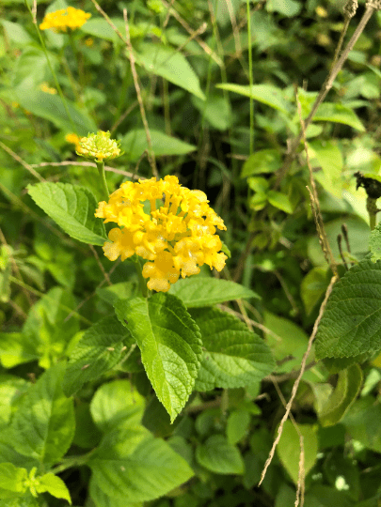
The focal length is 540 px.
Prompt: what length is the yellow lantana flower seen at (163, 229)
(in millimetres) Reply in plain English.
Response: Approximately 36 mm.

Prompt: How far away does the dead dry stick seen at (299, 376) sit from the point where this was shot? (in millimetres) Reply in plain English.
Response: Depth: 154 mm.

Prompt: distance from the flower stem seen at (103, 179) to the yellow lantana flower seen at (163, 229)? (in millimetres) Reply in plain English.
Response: That's roughly 24 mm.

